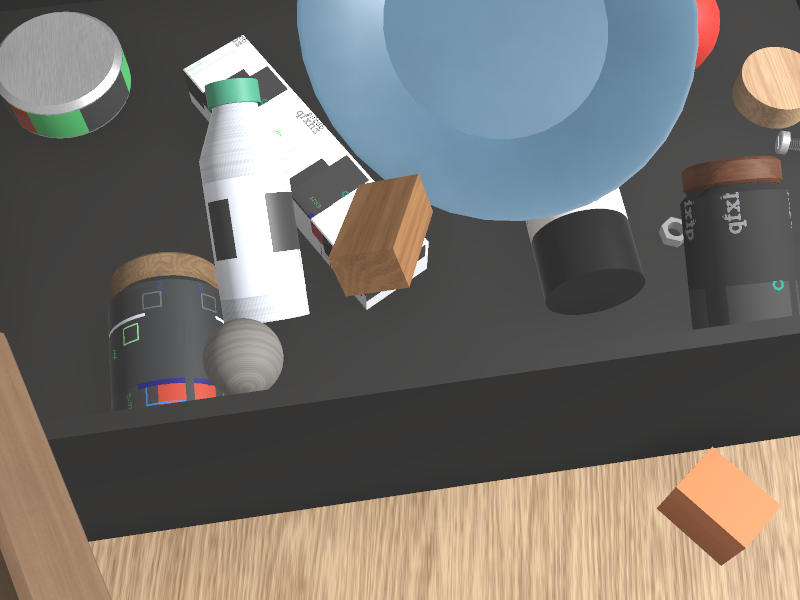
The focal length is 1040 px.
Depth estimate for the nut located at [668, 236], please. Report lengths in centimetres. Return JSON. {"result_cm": 65.9}
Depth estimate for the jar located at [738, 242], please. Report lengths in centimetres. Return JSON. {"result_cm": 58.4}
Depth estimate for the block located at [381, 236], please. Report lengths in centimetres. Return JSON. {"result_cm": 50.8}
